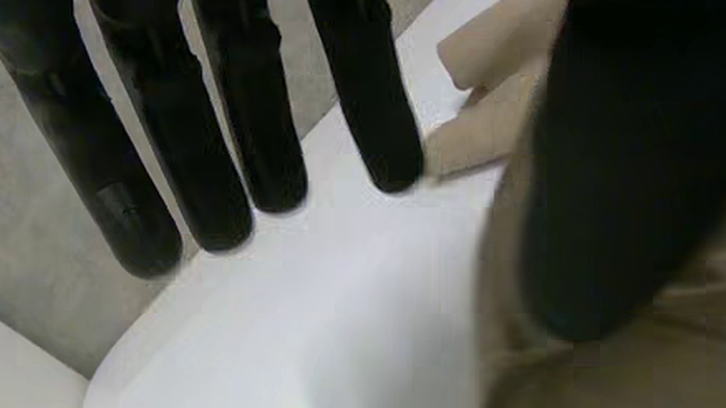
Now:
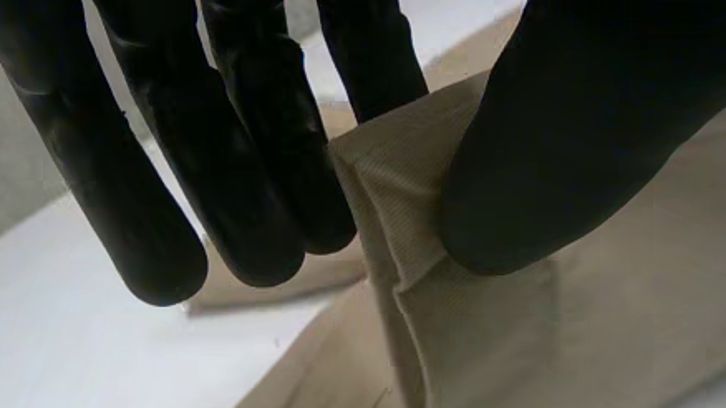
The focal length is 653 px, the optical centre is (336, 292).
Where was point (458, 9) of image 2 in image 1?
out of view
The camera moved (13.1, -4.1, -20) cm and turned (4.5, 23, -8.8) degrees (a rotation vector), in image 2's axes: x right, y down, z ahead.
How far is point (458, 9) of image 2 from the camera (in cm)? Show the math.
Same point in image 1: out of view, so can't triangulate
Depth by eye ~ 67.7 cm
